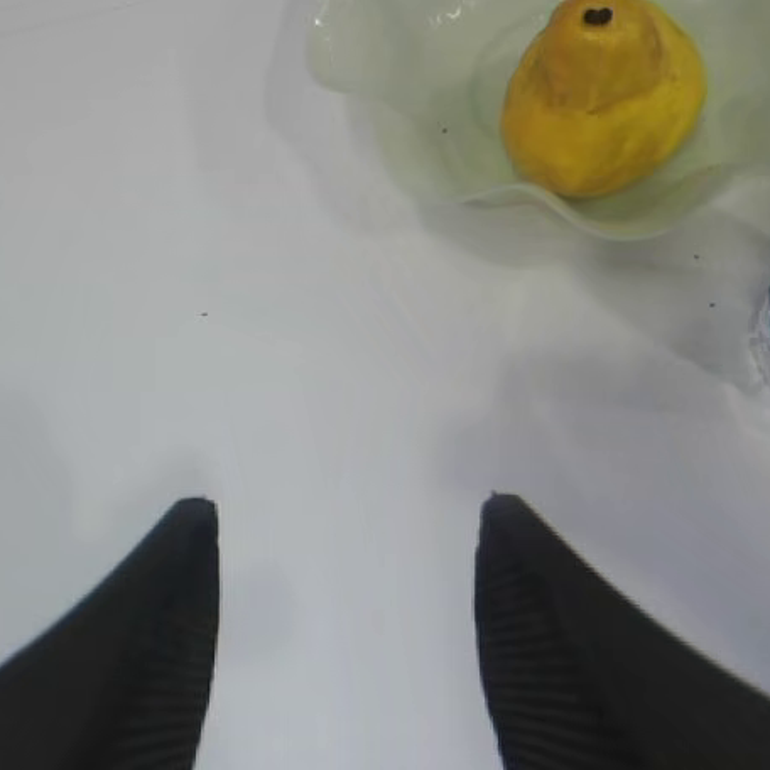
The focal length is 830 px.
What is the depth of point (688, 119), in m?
0.30
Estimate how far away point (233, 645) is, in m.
0.28
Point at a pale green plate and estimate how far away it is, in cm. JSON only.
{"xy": [421, 39], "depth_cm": 37.5}
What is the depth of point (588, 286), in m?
0.32
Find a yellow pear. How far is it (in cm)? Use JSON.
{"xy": [605, 98], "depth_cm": 28.6}
